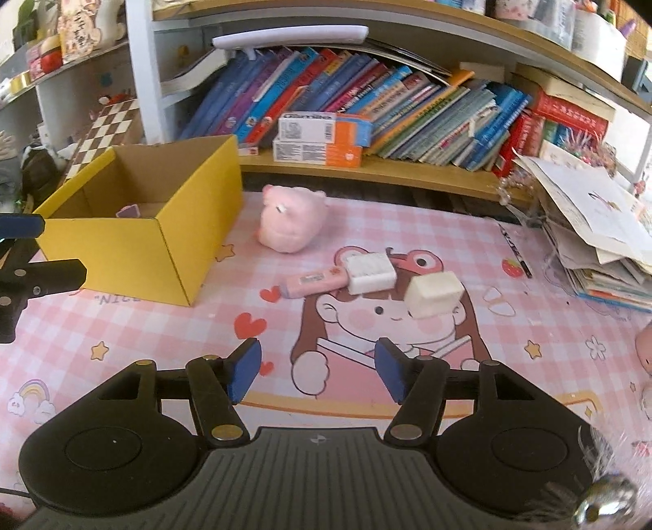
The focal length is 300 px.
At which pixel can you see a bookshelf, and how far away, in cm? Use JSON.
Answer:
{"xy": [408, 106], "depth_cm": 44.3}

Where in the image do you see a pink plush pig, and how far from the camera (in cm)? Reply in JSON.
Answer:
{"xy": [294, 224], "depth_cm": 33.7}

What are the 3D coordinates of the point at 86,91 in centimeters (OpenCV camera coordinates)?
(-65.5, -51.2, 55.6)

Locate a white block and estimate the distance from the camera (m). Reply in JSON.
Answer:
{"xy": [434, 292], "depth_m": 0.286}

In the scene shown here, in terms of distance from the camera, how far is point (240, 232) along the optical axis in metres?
0.41

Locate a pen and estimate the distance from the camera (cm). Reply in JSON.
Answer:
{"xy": [516, 253], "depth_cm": 39.2}

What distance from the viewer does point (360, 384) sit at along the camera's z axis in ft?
0.84

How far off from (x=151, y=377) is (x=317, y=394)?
19.9 cm

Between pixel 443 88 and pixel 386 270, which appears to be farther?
pixel 443 88

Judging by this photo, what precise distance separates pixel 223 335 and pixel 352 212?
0.873 ft

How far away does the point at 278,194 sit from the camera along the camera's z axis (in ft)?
1.10

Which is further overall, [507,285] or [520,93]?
[520,93]

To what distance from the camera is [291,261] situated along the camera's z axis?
37.1 cm

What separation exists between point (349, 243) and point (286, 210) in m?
0.11

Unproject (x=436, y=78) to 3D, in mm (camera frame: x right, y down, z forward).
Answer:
(204, -328, 412)

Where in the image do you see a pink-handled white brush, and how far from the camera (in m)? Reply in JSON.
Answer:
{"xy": [346, 275], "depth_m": 0.329}

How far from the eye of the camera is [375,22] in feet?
1.49

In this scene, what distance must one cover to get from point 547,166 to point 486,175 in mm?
158

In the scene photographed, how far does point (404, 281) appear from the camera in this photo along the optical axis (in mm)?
351

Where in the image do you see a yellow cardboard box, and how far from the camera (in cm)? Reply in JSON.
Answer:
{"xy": [135, 249], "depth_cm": 25.8}

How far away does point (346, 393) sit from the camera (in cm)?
25.2

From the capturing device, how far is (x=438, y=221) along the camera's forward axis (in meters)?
0.45

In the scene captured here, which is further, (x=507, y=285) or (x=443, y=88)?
(x=443, y=88)
